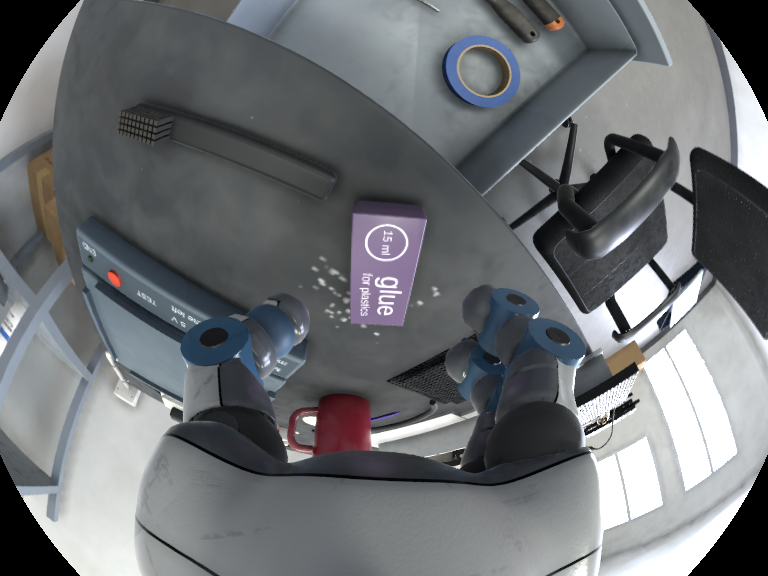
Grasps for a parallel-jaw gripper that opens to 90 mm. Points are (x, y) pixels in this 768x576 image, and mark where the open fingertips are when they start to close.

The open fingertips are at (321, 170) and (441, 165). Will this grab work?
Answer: No

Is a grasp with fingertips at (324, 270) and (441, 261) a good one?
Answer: Yes

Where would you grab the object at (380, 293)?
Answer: [[336, 262], [427, 268]]

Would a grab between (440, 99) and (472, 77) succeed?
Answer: Yes

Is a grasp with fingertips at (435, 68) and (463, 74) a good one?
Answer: Yes

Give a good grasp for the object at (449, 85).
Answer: [[465, 31], [474, 56]]

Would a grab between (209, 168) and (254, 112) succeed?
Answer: Yes

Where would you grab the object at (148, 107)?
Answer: [[214, 168], [232, 106]]

